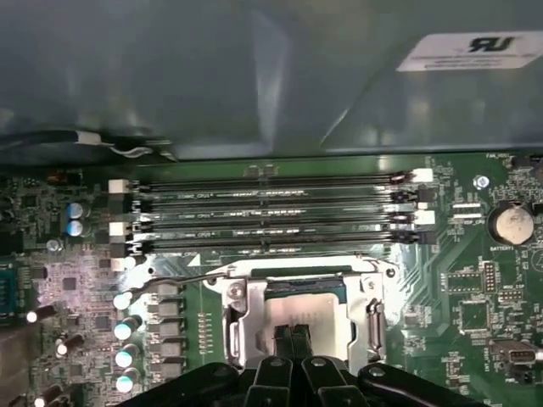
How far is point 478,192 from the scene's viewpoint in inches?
7.23

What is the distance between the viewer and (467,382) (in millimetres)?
181

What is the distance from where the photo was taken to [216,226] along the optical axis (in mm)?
179

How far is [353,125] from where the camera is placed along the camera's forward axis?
0.423 feet

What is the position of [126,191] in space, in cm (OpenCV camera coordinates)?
(-7.0, -0.8, 16.3)

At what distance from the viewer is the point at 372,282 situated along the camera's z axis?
17.5 centimetres

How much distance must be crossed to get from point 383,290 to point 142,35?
0.525 feet

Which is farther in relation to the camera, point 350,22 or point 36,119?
point 36,119

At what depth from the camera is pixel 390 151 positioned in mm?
179

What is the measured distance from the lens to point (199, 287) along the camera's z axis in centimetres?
17.9

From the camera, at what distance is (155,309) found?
176 mm

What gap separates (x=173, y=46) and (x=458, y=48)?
59 millimetres

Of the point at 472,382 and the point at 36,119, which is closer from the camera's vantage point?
the point at 36,119

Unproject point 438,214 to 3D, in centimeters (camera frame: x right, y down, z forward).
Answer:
(9.2, 0.4, 18.3)

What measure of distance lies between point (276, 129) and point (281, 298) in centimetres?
8.6

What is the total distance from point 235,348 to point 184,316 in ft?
0.10

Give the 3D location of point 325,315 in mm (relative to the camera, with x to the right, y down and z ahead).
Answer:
(28, 55, 172)

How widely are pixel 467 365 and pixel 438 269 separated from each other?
55 millimetres

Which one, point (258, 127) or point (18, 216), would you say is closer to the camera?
point (258, 127)

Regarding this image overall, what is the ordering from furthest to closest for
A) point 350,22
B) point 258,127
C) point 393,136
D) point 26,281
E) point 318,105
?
1. point 26,281
2. point 393,136
3. point 258,127
4. point 318,105
5. point 350,22

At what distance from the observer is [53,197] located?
0.18 metres

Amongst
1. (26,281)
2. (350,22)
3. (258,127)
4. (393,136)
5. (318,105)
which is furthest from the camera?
(26,281)

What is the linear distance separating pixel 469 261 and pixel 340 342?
0.08 metres
